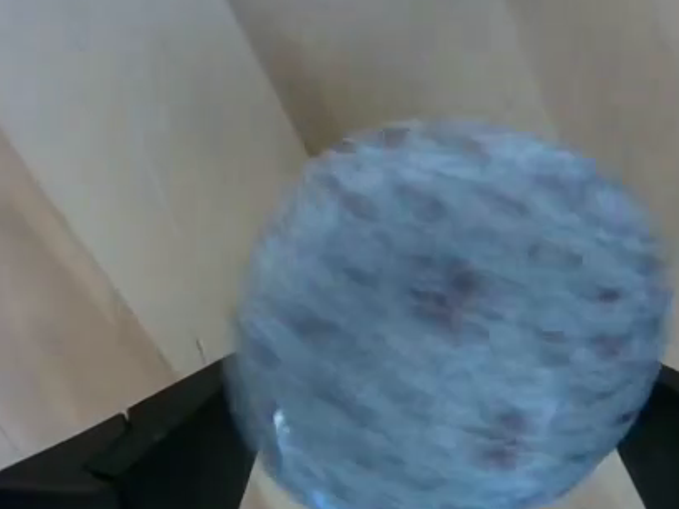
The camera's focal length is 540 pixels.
1. Range to the spot at pixel (295, 98)?
Options: 9.6 cm | 4.5 cm
9.6 cm
2. Range to the spot at pixel (12, 84)?
Options: 9.2 cm | 14.1 cm
9.2 cm
3. Range to the spot at pixel (508, 72)?
Options: 17.1 cm | 9.9 cm
9.9 cm
4. Range to the spot at pixel (140, 449)?
Options: 10.8 cm | 6.6 cm | 17.5 cm | 28.4 cm
6.6 cm
5. Range to the spot at pixel (137, 253)?
Options: 4.2 cm | 6.4 cm | 2.7 cm | 9.9 cm
9.9 cm
6. Range to the spot at pixel (415, 19)?
Options: 9.5 cm | 4.3 cm
9.5 cm
7. The spot at pixel (456, 345): more than 15 cm from the lens or not?
Options: Yes | No
No
8. Could you work out the distance between the spot at pixel (12, 84) and the spot at pixel (140, 449)?
Options: 4.1 cm | 6.4 cm | 9.7 cm
6.4 cm
